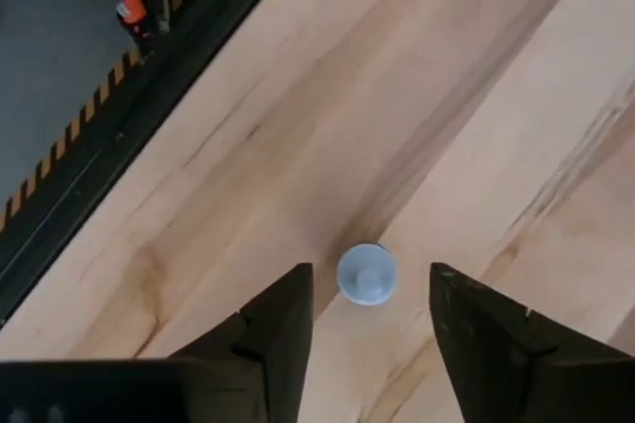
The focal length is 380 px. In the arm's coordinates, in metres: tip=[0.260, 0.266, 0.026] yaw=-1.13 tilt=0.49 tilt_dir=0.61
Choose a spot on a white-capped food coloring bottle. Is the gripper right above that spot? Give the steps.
White-capped food coloring bottle: pixel (366, 274)
Spot straight below the gripper: (374, 278)
Error right in the picture ~ -0.003 m
Error up in the picture ~ 0.001 m
Picture right, in the arm's axes = (cos(yaw), sin(yaw)) = (cos(-1.13), sin(-1.13)) = (0.427, -0.904)
Picture up, in the arm's axes = (-sin(yaw), cos(yaw)) = (0.904, 0.427)
Move = error right * picture right + error up * picture up = -0.003 * (0.427, -0.904) + 0.001 * (0.904, 0.427) = (0.000, 0.003) m
New position = tip + move = (0.260, 0.266) + (0.000, 0.003) = (0.260, 0.269) m
Distance to move = sqrt(0.000**2 + 0.003**2) = 0.003 m
Lined up (within 0.02 m)? 0.003 < 0.02, so yes
